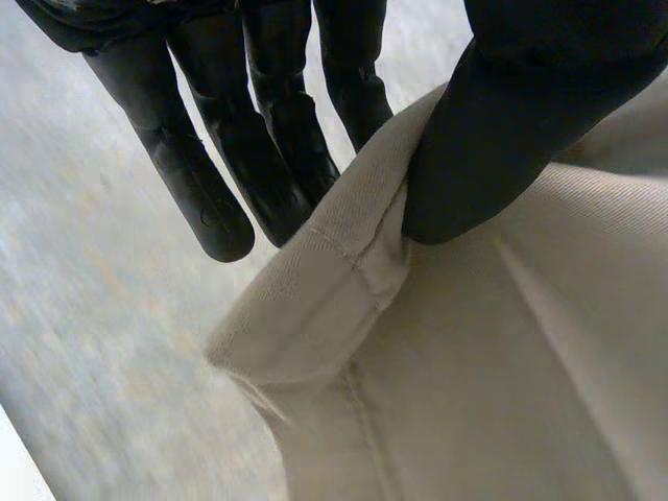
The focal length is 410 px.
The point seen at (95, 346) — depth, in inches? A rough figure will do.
26 in
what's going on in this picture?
a black robotic hand is pinching the edge of a piece of tan fabric with a stitched seam.
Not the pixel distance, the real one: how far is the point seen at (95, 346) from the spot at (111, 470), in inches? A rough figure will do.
8 in
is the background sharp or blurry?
blurry
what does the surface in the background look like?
it's a pale, greyish surface with a blurry, mottled look.
